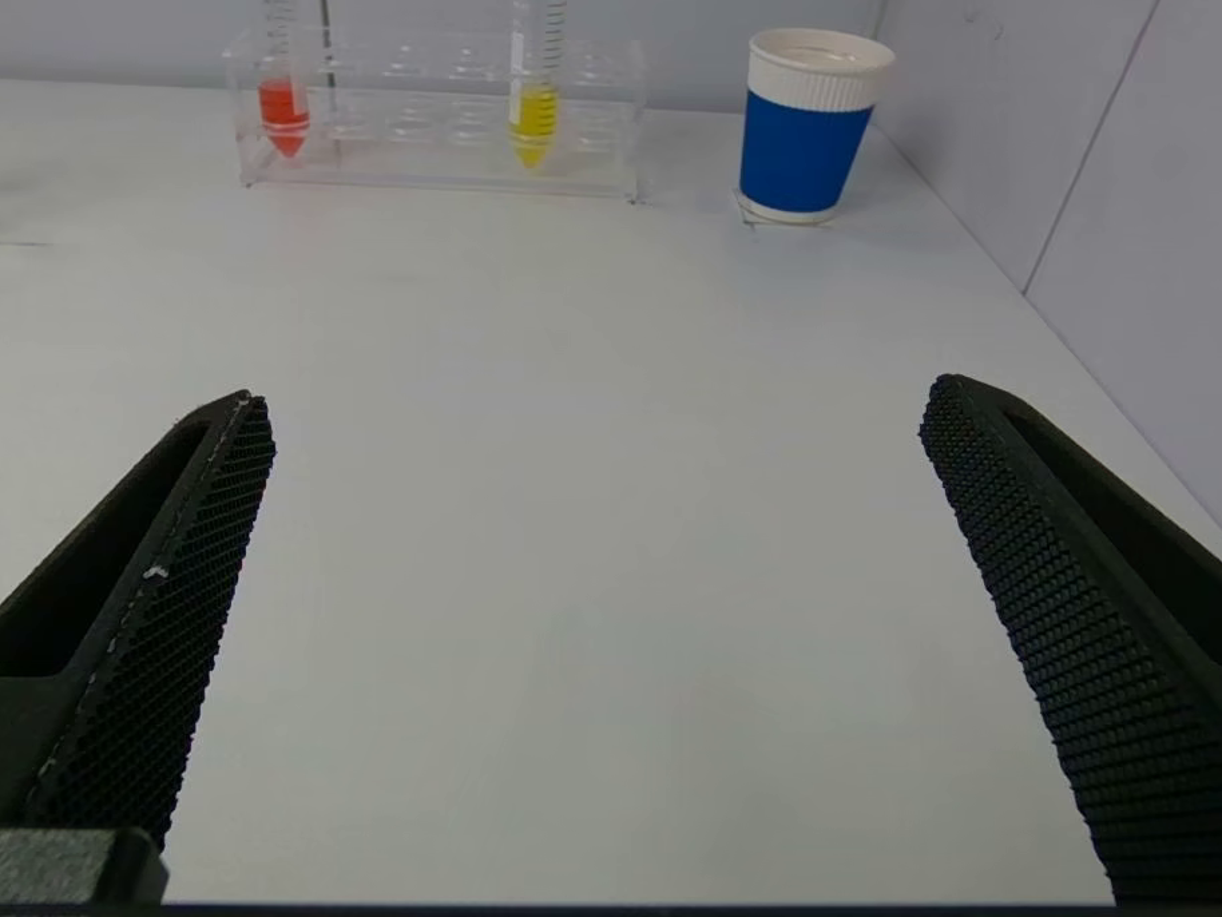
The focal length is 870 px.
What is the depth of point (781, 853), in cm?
21.6
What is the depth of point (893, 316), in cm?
42.8
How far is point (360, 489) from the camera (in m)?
0.314
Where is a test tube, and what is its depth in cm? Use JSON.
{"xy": [532, 90], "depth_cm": 48.6}
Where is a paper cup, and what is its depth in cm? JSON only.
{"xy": [818, 70], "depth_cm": 44.3}
